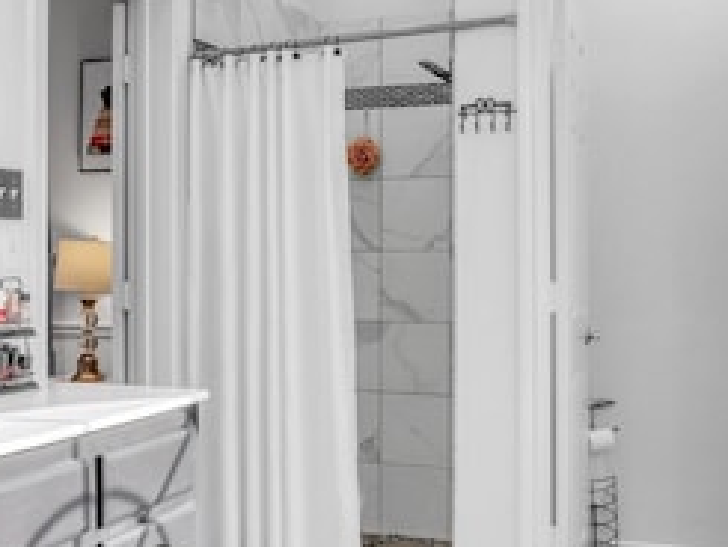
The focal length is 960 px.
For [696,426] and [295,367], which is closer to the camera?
[295,367]

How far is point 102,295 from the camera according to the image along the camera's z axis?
3.62 m

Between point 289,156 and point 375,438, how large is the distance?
156 centimetres

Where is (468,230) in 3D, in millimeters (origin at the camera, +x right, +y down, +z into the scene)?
(325, -136, 2969)

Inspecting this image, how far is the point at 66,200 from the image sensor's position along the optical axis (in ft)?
13.0

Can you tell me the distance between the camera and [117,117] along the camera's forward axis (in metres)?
3.14

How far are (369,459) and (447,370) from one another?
526mm

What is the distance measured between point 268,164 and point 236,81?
0.30m

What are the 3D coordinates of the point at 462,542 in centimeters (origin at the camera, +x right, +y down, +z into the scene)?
(31, 83, 299)

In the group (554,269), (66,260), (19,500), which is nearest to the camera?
(19,500)

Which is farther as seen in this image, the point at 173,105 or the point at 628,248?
the point at 628,248

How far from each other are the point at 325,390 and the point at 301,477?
0.28 meters

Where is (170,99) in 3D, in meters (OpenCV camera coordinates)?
(-0.63, -0.57, 3.15)

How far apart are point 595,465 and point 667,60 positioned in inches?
64.5

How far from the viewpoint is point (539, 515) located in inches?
115

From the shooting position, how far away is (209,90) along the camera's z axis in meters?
3.18

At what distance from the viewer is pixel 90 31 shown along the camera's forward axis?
401cm

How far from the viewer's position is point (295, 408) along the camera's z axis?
3.08 meters

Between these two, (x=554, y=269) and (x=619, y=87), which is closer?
(x=554, y=269)

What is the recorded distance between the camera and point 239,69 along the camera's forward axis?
3141 millimetres

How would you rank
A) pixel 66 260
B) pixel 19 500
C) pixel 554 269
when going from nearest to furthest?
pixel 19 500
pixel 554 269
pixel 66 260

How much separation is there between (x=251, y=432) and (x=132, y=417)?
3.76 ft

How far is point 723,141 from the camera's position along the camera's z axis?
3.69 m
